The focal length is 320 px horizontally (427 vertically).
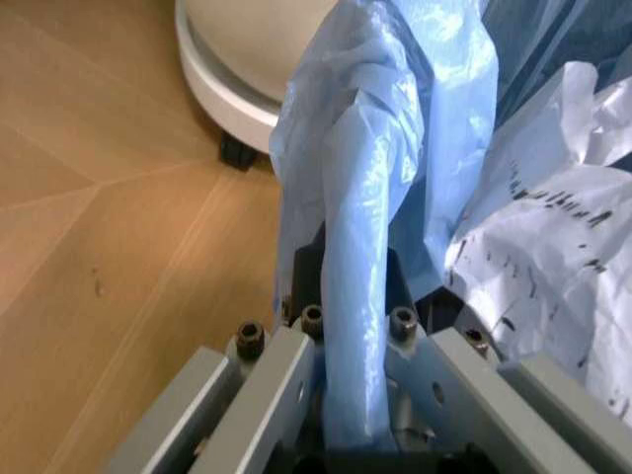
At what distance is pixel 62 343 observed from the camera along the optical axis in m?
0.387

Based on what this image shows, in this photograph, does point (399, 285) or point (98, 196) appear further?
point (98, 196)

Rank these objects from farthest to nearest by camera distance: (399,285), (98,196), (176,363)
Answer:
1. (98,196)
2. (176,363)
3. (399,285)

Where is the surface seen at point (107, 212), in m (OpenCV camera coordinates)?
(-0.296, -0.030, 0.454)

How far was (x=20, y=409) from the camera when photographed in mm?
357

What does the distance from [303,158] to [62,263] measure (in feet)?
1.429

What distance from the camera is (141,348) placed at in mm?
398

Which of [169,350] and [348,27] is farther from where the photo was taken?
[169,350]

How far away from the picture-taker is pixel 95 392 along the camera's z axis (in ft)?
1.225

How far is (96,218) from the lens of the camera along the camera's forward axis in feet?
1.471

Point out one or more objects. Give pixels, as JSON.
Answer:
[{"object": "blue liner", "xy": [370, 246]}]

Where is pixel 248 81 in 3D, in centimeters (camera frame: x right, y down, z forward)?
(-8.5, -15.3, 40.9)

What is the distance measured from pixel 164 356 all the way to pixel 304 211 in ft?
1.100

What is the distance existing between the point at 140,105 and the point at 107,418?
364mm

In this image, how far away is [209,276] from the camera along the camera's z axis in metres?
0.443

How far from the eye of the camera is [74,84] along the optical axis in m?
0.525

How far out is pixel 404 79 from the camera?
4.08 inches

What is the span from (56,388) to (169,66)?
41.3 cm
